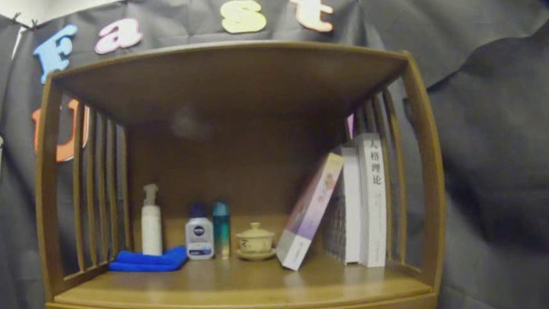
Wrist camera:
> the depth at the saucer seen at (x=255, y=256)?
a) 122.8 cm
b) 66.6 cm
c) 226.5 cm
b)
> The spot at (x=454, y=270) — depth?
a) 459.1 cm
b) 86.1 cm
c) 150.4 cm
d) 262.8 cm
b)
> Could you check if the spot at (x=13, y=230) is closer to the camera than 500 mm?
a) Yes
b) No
b)
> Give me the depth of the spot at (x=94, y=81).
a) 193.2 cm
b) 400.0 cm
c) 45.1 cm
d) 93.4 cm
c)
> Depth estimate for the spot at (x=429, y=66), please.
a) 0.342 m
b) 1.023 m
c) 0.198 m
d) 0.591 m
b)
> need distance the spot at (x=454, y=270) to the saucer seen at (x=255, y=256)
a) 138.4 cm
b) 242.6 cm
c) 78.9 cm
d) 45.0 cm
c)
